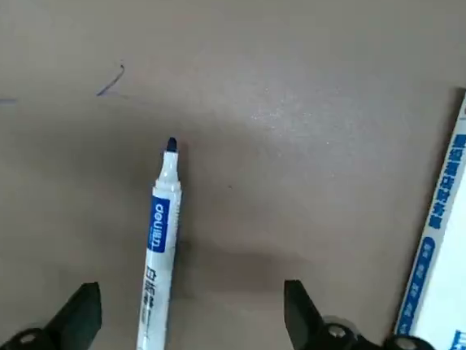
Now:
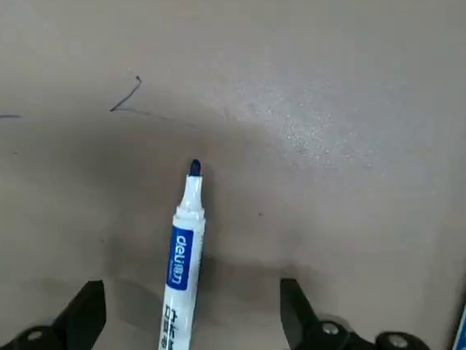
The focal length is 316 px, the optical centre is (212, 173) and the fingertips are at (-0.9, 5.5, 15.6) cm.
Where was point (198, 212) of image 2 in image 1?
[175, 184]
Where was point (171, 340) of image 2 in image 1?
[151, 297]
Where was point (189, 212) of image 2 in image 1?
[166, 183]
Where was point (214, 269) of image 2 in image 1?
[191, 247]
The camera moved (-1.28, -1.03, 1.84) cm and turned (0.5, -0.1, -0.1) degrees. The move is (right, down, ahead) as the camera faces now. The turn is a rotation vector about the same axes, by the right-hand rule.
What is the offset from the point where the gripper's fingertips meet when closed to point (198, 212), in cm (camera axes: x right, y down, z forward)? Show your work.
Same point in image 1: (175, 184)
Lens distortion: small
Without the rotation = (175, 184) rotated by (-0.5, 0.1, 0.1) degrees = (176, 187)
Disparity in y = 187 - 212 = -25 px
Pixels from centre = 187 - 173 = 14 px
Depth = (focal length * move down - pixels from centre * move ahead) / disparity = (316 * (-1.03) - 14 * 1.84) / (-25) = (-325.48 - 25.76) / (-25) = -351.24 / (-25) = 14.0 cm
Right of the camera = (x - centre x) * depth / focal length = (198 - 212) * 14.0 / 316 = -0.6 cm
Down from the camera = (y - centre y) * depth / focal length = (212 - 173) * 14.0 / 316 = 1.7 cm
Offset = (right, down, depth) - fingertips = (-0.6, 1.7, 14.0) - (-0.9, 5.5, 15.6) = (0.3, -3.8, -1.6) cm
Between the fingers? no
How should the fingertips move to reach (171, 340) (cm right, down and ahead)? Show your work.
Same point in image 1: (151, 297)
Lens distortion: small
Without the rotation = (151, 297) rotated by (-0.5, 0.1, 0.1) degrees = (151, 300)
Disparity in y = 300 - 340 = -40 px
Pixels from centre = 300 - 173 = 127 px
Depth = (focal length * move down - pixels from centre * move ahead) / disparity = (316 * (-1.03) - 127 * 1.84) / (-40) = (-325.48 - 233.68) / (-40) = -559.16 / (-40) = 14.0 cm
Right of the camera = (x - centre x) * depth / focal length = (171 - 212) * 14.0 / 316 = -1.8 cm
Down from the camera = (y - centre y) * depth / focal length = (340 - 173) * 14.0 / 316 = 7.4 cm
Offset = (right, down, depth) - fingertips = (-1.8, 7.4, 14.0) - (-0.9, 5.5, 15.6) = (-0.9, 1.9, -1.6) cm
Between the fingers? no
